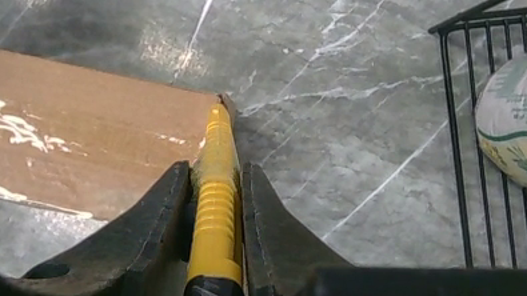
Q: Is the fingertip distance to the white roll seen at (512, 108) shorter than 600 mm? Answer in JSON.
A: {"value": true}
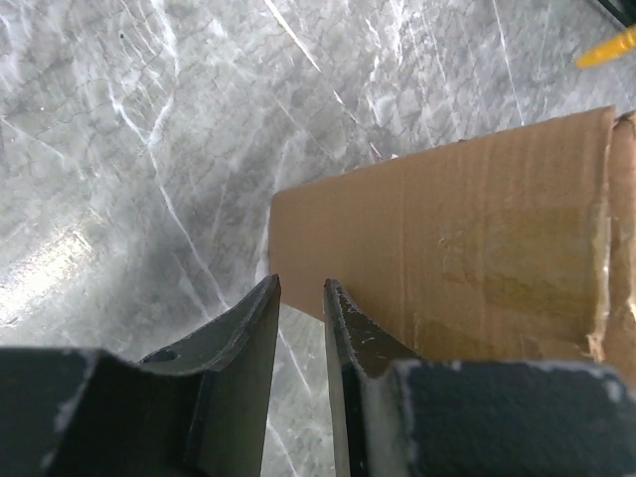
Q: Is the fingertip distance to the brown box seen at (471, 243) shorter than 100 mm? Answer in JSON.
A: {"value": true}
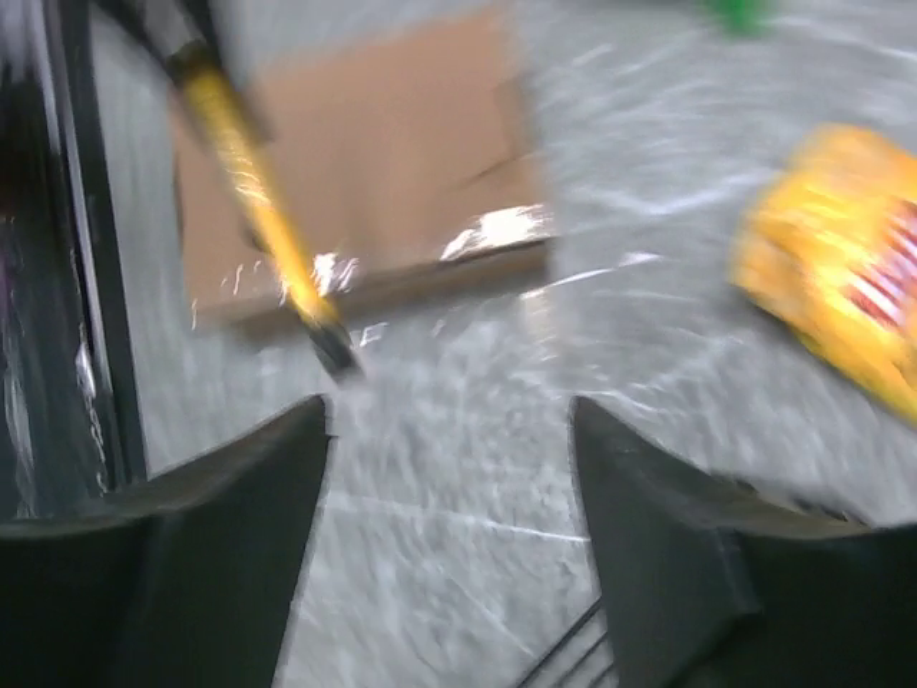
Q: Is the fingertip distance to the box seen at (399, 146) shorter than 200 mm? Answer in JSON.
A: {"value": false}
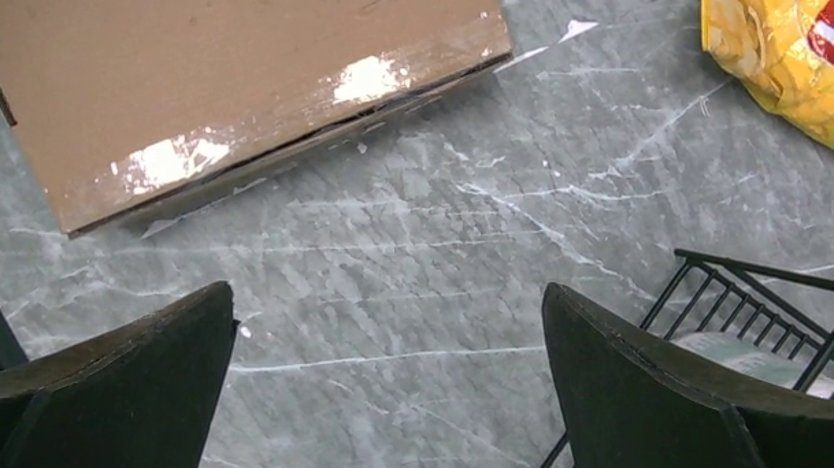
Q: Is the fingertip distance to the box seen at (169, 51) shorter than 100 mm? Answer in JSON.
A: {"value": false}
